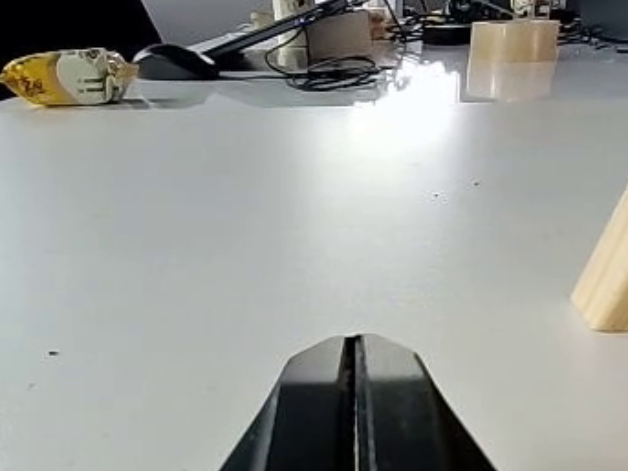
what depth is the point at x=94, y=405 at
The range from the camera to the point at x=94, y=405 is 15 cm.
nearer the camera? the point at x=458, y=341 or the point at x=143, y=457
The nearer to the camera, of the point at x=458, y=341 and the point at x=143, y=457, is the point at x=143, y=457.
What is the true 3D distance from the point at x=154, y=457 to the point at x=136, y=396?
The estimated distance from the point at x=136, y=396 to the point at x=154, y=457 is 2 cm.
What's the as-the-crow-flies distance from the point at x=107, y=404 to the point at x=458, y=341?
The distance of the point at x=107, y=404 from the point at x=458, y=341 is about 10 cm.
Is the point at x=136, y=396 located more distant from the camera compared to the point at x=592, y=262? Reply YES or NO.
NO
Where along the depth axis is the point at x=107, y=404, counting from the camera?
The picture puts the point at x=107, y=404 at a depth of 15 cm.
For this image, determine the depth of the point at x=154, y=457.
The point at x=154, y=457 has a depth from the camera of 14 cm.
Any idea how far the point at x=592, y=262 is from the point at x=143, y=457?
Straight-line distance, the point at x=592, y=262 to the point at x=143, y=457: 15 cm.
